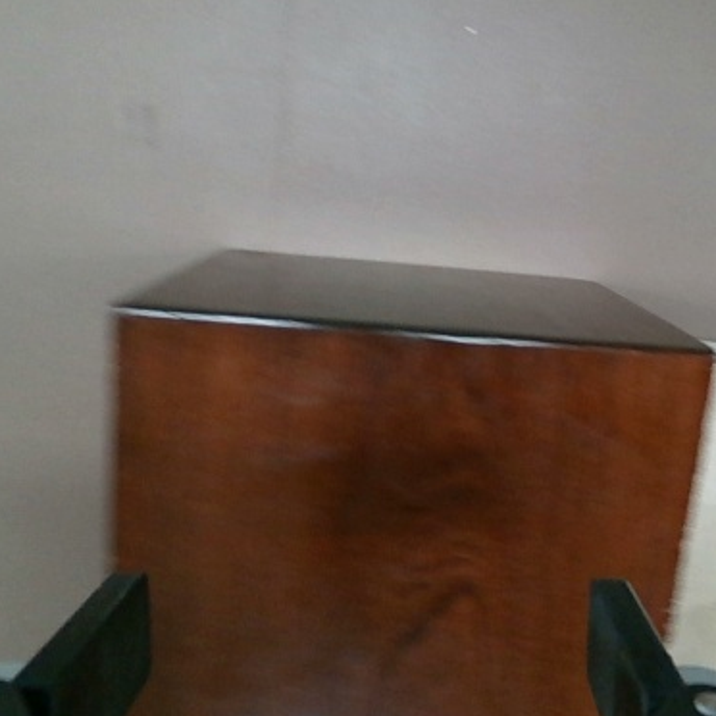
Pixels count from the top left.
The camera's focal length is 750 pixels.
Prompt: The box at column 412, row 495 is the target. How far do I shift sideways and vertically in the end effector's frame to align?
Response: 0.8 centimeters right and 3.1 centimeters down

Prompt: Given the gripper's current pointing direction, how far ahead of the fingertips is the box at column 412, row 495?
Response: approximately 15.7 centimeters

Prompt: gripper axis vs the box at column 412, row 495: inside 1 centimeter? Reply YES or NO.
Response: NO

